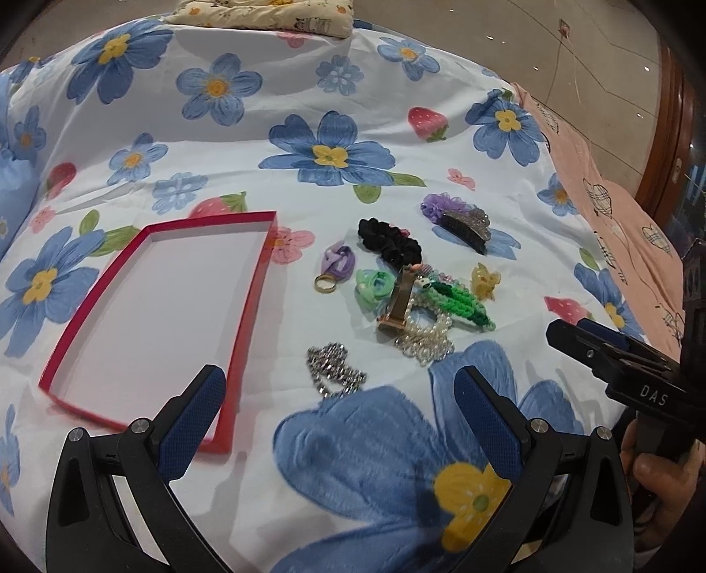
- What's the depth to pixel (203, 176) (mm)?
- 426 mm or so.
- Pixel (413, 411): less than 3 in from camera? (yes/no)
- No.
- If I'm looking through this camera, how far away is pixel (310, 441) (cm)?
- The depth is 15 cm.
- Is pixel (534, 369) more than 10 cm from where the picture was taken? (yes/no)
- Yes.
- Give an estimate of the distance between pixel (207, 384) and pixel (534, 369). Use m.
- 0.27 m or so.
